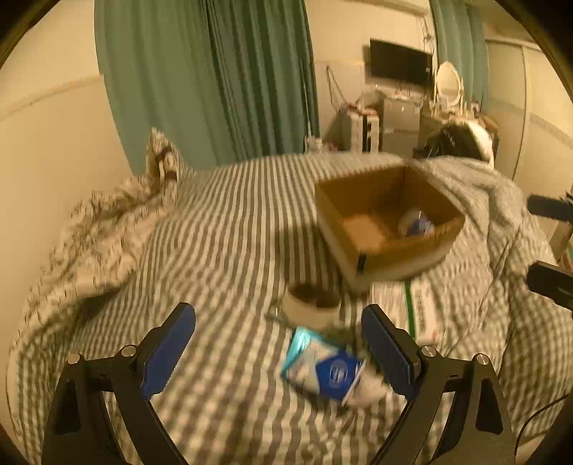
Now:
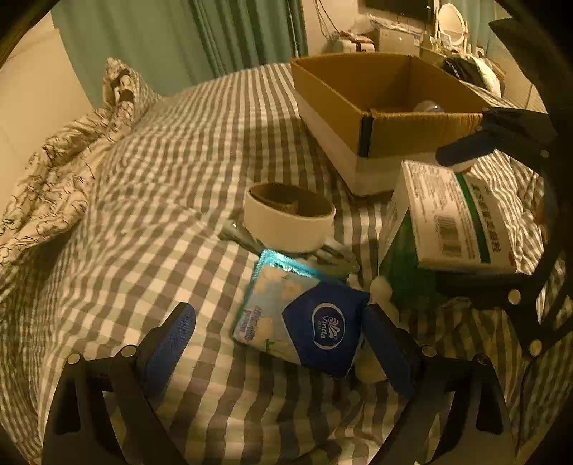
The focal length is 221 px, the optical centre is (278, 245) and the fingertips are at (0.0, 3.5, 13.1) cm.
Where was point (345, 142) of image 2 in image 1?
[348, 260]
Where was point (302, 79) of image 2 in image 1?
[322, 201]
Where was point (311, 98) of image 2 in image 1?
[328, 220]
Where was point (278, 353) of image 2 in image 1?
[308, 387]
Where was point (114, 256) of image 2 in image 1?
[200, 328]
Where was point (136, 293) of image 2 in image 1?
[225, 354]
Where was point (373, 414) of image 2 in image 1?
[362, 426]
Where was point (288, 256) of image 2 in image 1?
[310, 331]
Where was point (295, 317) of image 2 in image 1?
[317, 366]
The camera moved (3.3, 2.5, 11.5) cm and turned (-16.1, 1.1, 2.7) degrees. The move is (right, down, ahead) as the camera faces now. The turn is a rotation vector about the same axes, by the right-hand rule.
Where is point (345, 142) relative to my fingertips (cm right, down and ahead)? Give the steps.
In image 1: (348, 260)
Lens distortion: too large to triangulate
Depth ≈ 17.0 cm
Right of the camera ≈ 5.8 cm
Down from the camera ≈ -8.8 cm
From the fingertips = (right, down, depth) − fingertips = (5.8, -8.8, 17.0) − (0.0, 3.5, 13.1) = (5.8, -12.3, 3.9) cm
If I closed now, would that point be between the fingertips? no
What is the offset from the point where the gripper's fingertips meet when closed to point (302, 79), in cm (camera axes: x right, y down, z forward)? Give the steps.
In image 1: (322, 201)
Lens distortion: too large to triangulate
Depth ≈ 19.8 cm
Right of the camera ≈ 2.8 cm
Down from the camera ≈ -18.9 cm
From the fingertips = (right, down, depth) − fingertips = (2.8, -18.9, 19.8) − (0.0, 3.5, 13.1) = (2.8, -22.4, 6.7) cm
If I closed now, would that point be between the fingertips? no
